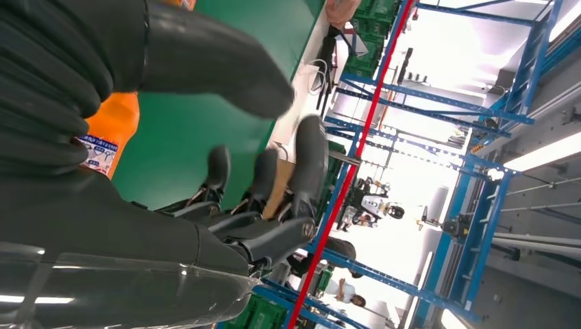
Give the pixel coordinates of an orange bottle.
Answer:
[109, 133]

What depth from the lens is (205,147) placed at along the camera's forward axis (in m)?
0.561
